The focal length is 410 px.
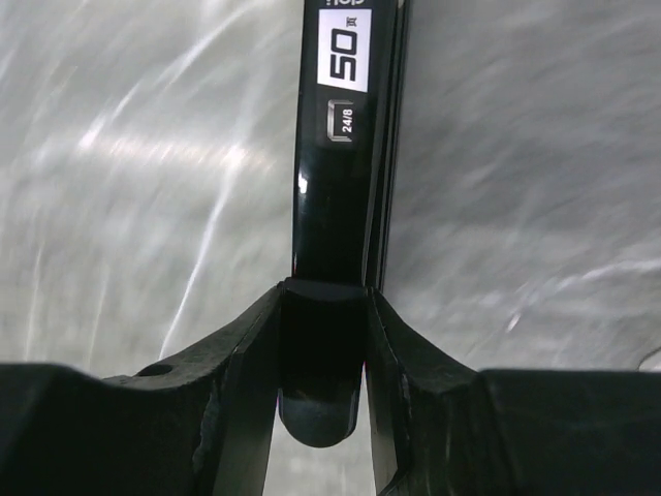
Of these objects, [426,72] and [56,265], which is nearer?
[426,72]

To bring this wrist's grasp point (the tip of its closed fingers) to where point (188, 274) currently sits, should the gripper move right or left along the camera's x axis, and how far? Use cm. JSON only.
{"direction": "left", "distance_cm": 7.1}

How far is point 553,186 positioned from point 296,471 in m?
0.256

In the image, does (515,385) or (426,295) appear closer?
(515,385)

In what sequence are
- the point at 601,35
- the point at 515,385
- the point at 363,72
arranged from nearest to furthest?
1. the point at 515,385
2. the point at 363,72
3. the point at 601,35

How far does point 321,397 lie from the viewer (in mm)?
132

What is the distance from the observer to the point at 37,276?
21.4 cm

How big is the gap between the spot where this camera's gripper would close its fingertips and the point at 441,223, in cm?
6.8

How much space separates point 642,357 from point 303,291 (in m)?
0.203

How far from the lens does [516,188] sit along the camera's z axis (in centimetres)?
17.2

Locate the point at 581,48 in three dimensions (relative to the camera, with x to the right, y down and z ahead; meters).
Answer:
(0.087, -0.071, 0.143)

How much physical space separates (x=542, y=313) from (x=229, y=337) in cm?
17.0

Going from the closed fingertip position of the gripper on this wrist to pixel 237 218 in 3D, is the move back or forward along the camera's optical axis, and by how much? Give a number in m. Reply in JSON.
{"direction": "forward", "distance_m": 0.039}

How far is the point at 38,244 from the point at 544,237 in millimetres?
246

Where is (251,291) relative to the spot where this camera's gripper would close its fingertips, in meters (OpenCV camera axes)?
(-0.039, 0.005, 0.061)

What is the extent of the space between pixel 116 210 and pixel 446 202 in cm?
15.2

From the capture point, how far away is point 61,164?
180 mm

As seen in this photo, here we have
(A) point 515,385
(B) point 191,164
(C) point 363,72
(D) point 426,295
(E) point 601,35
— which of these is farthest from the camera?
(D) point 426,295

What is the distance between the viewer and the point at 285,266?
0.657 ft

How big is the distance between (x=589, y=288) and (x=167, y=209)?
0.672 ft

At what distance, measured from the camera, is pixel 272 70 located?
154 mm

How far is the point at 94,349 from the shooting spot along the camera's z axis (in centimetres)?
24.0

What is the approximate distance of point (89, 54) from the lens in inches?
6.10

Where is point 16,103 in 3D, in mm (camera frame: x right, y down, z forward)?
(-134, -59, 167)

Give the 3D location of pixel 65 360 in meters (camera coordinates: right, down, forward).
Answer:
(-0.168, 0.070, 0.247)

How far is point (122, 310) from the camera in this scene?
0.731ft

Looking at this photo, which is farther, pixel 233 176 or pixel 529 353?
pixel 529 353
